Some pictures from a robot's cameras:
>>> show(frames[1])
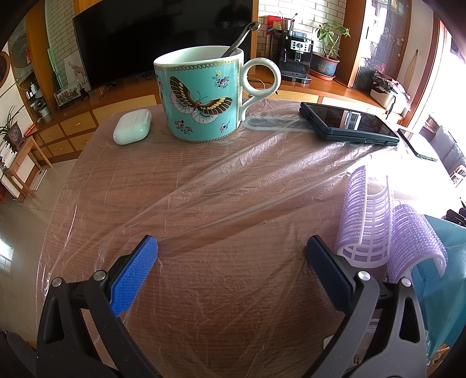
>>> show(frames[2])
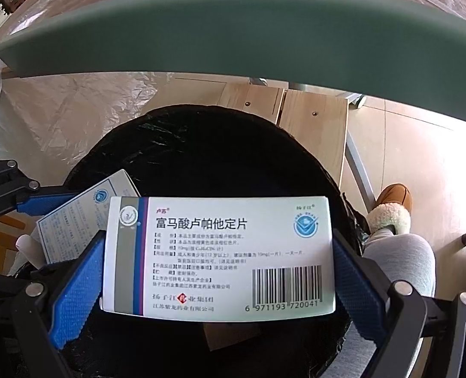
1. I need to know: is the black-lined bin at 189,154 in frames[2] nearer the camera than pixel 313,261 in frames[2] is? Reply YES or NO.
NO
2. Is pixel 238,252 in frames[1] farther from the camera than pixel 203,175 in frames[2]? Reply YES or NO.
NO
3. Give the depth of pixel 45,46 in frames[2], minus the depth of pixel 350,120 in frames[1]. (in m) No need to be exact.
-0.08
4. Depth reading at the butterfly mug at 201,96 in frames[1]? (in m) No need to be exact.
0.13
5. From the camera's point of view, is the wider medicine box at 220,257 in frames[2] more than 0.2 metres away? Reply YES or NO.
NO
